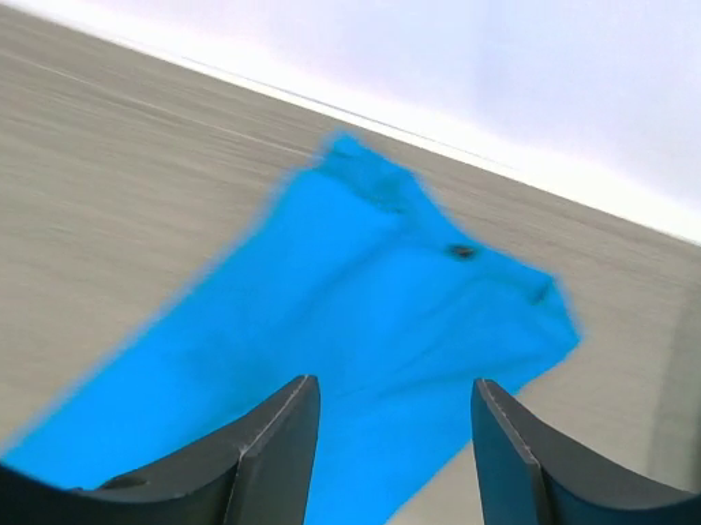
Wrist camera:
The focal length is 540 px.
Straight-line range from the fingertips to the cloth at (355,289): 9.6in.
